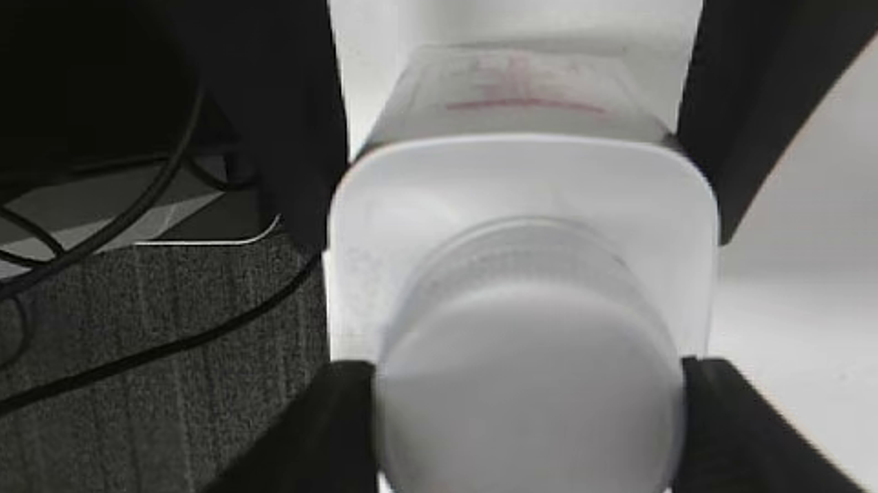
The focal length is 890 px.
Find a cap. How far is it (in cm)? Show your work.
Pixel: (530, 431)
Opposite edges: (375, 388), (681, 388)
Size in pixels = 681 - 375 = 306 px
True size ≈ 3.8 cm
Distance = focal length * true size / size in pixels = 890 * 3.8 / 306 = 11.1 cm
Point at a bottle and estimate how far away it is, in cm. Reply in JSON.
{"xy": [526, 183], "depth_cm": 12.6}
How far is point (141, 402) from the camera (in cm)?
98.0
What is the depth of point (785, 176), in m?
0.22
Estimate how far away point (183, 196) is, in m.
0.72
